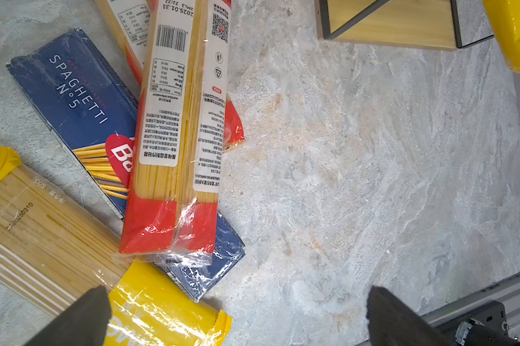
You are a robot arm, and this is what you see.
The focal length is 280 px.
- gripper advance to level with the dark blue cardboard spaghetti box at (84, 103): 6.9 inches
- L/R offset from the jaws to the dark blue cardboard spaghetti box: Left by 5.6 inches
